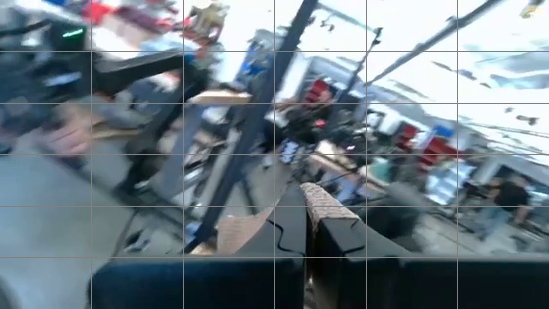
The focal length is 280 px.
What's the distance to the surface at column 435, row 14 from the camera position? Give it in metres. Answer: 3.55
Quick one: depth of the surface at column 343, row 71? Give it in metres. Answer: 3.52
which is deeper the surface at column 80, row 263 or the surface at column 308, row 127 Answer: surface at column 308, row 127
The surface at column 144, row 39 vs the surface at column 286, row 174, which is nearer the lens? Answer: surface at column 144, row 39
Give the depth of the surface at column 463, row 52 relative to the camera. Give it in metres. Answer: 3.93
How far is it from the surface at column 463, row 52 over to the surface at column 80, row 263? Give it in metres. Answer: 4.90
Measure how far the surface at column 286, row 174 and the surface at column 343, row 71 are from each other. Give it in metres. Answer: 1.55
